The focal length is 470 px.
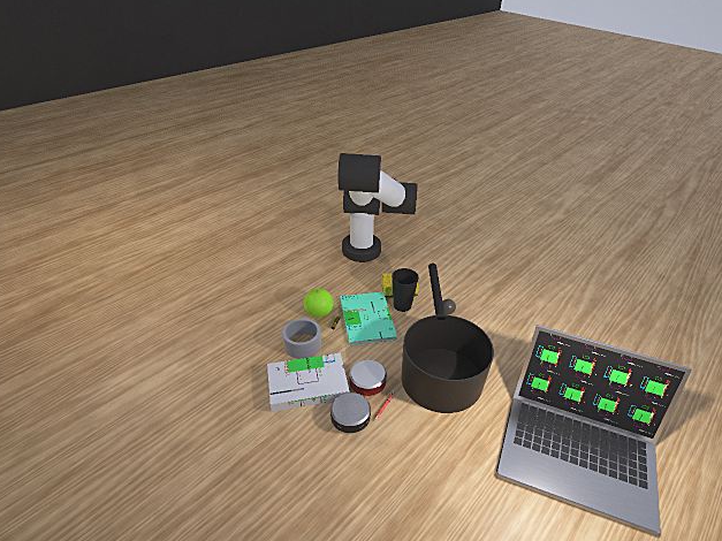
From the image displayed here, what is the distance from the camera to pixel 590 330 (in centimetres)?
122.6

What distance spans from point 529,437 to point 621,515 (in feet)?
0.689

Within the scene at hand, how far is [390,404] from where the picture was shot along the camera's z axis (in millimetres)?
1033

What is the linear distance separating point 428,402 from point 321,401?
0.773ft

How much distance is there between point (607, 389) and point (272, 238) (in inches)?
41.79

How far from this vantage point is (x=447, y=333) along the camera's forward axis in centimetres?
113.0

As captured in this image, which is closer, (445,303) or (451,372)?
(451,372)

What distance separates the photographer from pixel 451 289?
4.452 ft

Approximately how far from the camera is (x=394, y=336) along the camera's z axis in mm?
1185

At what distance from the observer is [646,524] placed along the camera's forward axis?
80.8cm

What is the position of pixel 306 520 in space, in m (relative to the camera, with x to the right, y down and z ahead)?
(-0.098, 0.451, 0.831)

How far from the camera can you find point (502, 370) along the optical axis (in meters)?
1.115

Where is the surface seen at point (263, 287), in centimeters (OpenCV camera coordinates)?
(-27.6, 4.9, 135.3)

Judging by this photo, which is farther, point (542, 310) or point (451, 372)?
point (542, 310)

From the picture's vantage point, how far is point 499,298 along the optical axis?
52.25 inches

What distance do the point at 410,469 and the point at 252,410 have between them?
1.186 ft

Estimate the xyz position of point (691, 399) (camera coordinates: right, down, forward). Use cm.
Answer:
(77.7, 30.5, 104.5)

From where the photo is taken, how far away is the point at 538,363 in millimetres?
990

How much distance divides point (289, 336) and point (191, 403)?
0.271 meters

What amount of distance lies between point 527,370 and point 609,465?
0.244 m
